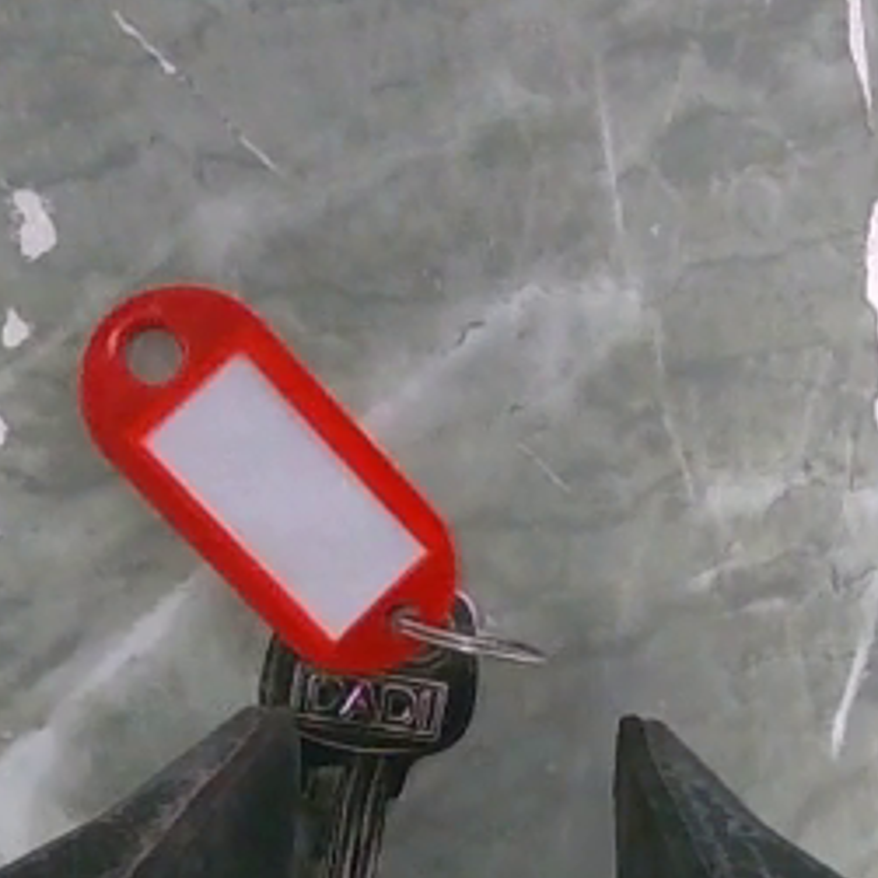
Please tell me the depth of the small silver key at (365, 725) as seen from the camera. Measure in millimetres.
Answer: Approximately 154 millimetres.
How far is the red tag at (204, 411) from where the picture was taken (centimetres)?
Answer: The camera is 14.3 centimetres from the red tag at (204, 411).
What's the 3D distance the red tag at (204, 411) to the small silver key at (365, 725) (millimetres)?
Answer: Approximately 39 millimetres.
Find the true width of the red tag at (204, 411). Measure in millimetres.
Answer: 21 millimetres
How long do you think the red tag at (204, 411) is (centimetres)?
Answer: close to 4.4 centimetres
